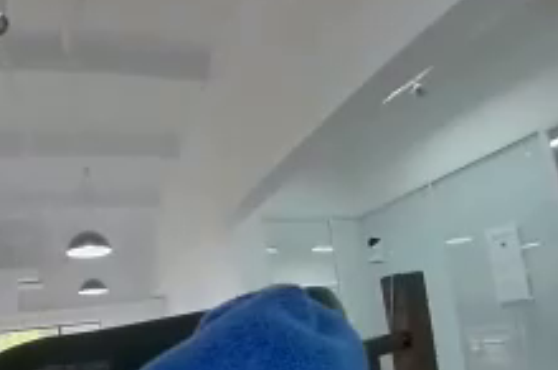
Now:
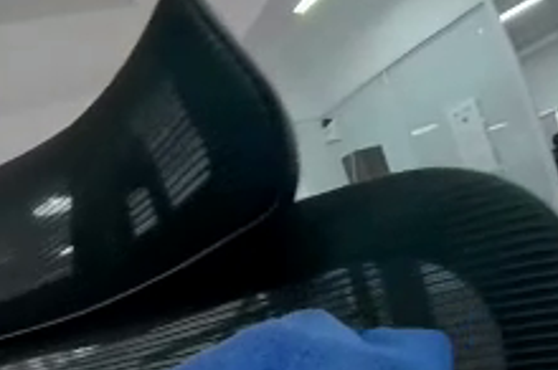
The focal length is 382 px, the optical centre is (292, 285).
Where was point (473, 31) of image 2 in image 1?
[522, 155]
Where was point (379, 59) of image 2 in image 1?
[428, 170]
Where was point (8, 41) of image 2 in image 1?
[81, 85]
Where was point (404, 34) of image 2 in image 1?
[456, 150]
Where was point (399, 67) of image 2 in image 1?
[447, 181]
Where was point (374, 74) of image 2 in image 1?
[421, 184]
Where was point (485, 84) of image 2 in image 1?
[529, 212]
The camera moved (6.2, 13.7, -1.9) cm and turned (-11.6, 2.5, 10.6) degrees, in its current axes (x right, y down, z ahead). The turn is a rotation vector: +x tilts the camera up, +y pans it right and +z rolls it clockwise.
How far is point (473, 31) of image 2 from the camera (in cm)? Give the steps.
Match in image 1: (522, 155)
Lens distortion: too large to triangulate
Depth by eye ≈ 265.8 cm
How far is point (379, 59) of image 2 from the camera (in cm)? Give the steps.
Match in image 1: (428, 170)
Lens distortion: too large to triangulate
Depth by eye ≈ 344.3 cm
